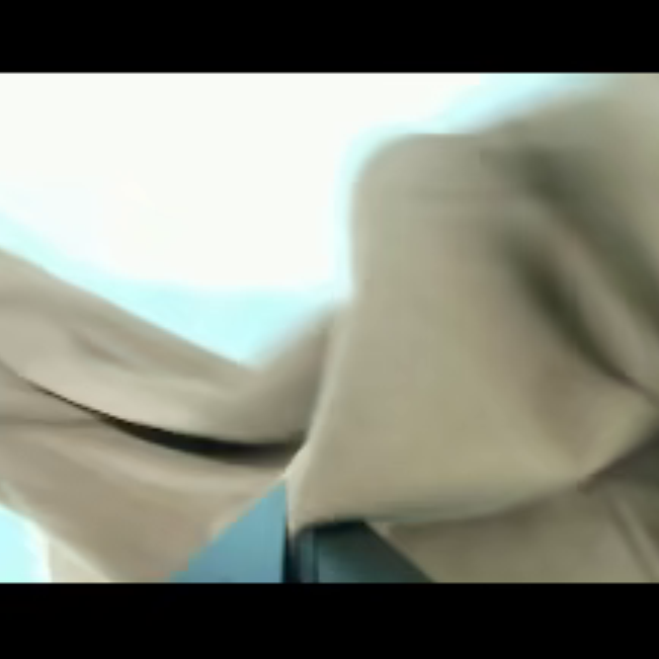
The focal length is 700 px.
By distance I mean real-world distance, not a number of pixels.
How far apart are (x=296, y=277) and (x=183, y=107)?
12.6 centimetres

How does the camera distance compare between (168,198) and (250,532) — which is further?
(168,198)

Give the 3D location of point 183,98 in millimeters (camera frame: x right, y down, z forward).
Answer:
(-81, -129, 391)

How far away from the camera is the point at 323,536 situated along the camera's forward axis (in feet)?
0.501

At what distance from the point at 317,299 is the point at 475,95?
0.116 metres

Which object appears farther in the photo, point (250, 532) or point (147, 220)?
point (147, 220)

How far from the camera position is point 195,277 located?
402 mm

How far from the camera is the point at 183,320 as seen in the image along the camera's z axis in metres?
0.415

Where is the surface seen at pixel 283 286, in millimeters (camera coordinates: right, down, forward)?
(-23, -22, 354)

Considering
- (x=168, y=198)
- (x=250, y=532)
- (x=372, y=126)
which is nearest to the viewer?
(x=250, y=532)

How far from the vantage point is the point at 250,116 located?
0.356 m

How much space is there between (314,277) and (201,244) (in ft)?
0.292

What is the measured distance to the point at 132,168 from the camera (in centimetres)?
43.3

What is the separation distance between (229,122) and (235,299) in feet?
0.302

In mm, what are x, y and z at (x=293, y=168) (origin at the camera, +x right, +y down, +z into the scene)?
(-18, -77, 337)

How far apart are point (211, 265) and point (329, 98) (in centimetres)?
11.9

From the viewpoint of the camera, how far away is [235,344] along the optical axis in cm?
38.5

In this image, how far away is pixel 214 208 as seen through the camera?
15.07 inches

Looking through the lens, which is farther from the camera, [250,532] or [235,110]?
[235,110]

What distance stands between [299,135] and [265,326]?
0.098 m

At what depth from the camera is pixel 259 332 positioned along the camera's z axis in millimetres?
370

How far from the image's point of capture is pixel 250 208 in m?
0.361

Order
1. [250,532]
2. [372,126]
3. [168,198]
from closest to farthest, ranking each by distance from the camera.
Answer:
[250,532] < [372,126] < [168,198]
